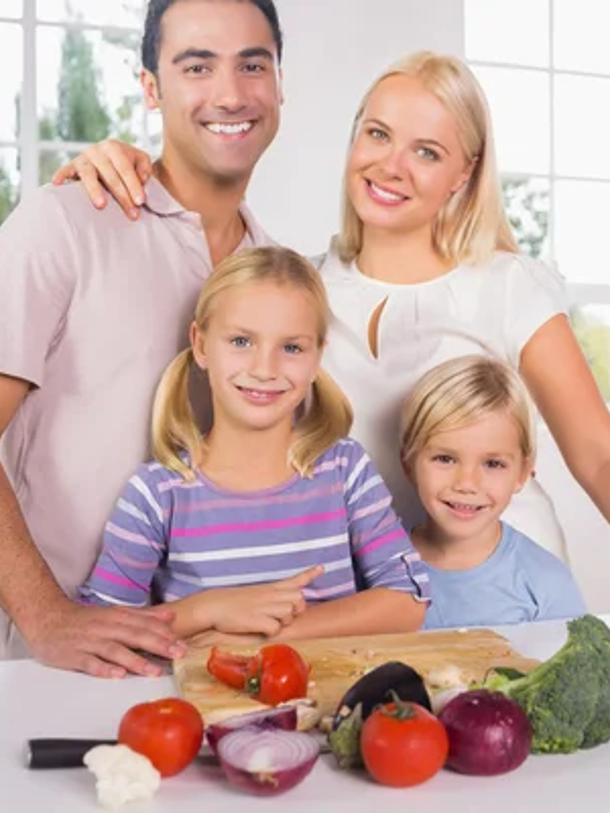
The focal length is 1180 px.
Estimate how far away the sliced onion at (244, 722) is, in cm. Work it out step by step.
Edge pixels: (206, 738), (297, 714)
Real span ≈ 8.4 cm
Apparent span = √((297 − 206)² + (738 − 714)²) = 94 px
Depth = focal length × real span ÷ apparent span = 1180 × 8.4 ÷ 94 = 105.4 cm
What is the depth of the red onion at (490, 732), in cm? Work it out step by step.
Edge pixels: (443, 727), (532, 727)
Real span ≈ 7.6 cm
Apparent span = 532 − 443 = 89 px
Depth = focal length × real span ÷ apparent span = 1180 × 7.6 ÷ 89 = 100.8 cm
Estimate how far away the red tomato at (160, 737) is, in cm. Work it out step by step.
Edge pixels: (131, 707), (195, 758)
Real span ≈ 6.9 cm
Apparent span = √((195 − 131)² + (758 − 707)²) = 82 px
Depth = focal length × real span ÷ apparent span = 1180 × 6.9 ÷ 82 = 99.3 cm
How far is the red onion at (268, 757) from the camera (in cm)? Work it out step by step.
Edge pixels: (216, 750), (319, 755)
Real span ≈ 8.5 cm
Apparent span = √((319 − 216)² + (755 − 750)²) = 103 px
Depth = focal length × real span ÷ apparent span = 1180 × 8.5 ÷ 103 = 97.4 cm
